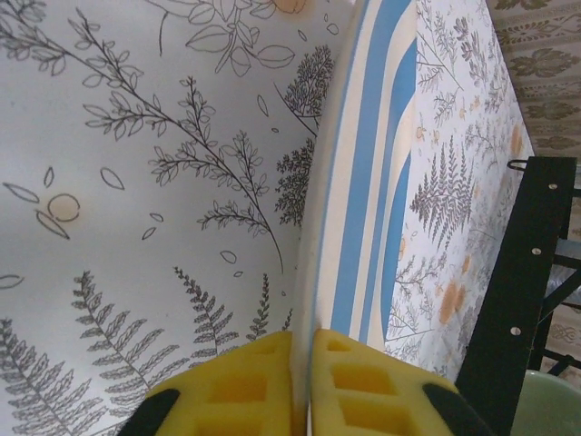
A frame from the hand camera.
quick check: the spot at pixel (157, 247) or the spot at pixel (546, 91) closer to cam? -> Going with the spot at pixel (157, 247).
At what distance from the camera does the spot at pixel (545, 194) appear? -> Approximately 414 mm.
What's the camera depth reading for the spot at pixel (111, 297)? -> Approximately 104 mm.
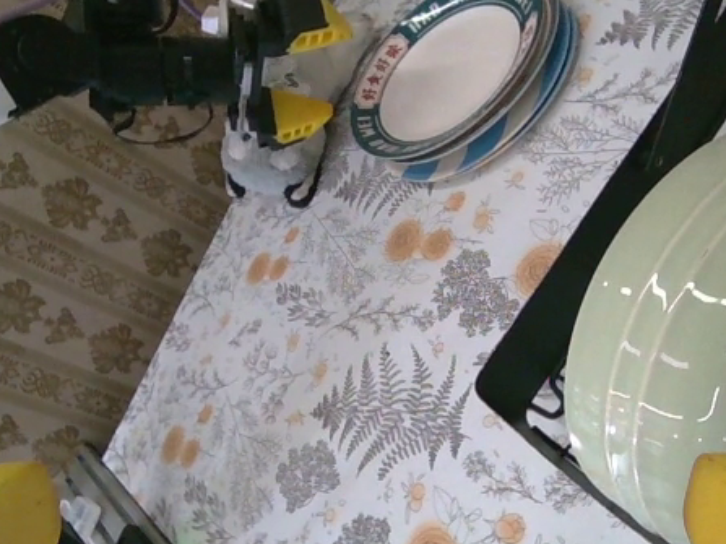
quick check: the spot at pixel (54, 200) or the spot at pixel (543, 145) closer to cam? -> Going with the spot at pixel (543, 145).
At what distance from the camera does the spot at pixel (119, 418) appear? -> Approximately 845 mm.
What's the camera depth reading for the spot at pixel (697, 418)? -> Approximately 171 mm.
